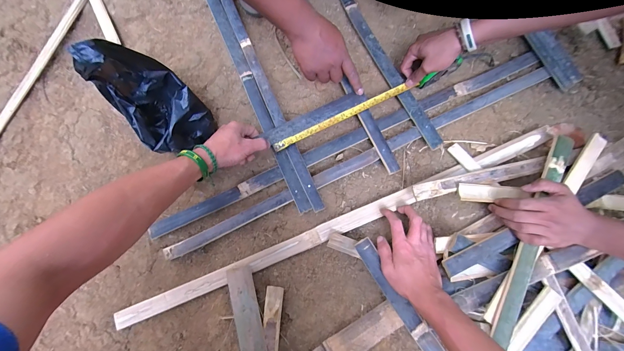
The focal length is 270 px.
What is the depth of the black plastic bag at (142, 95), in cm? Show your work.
Edge pixels: (90, 39), (192, 148)
Physical size ≈ 23.9 cm
Apparent size = √((192 − 90)² + (148 − 39)²) = 149 px
Depth = focal length × physical size / apparent size = 270 × 23.9 / 149 = 43.3 cm
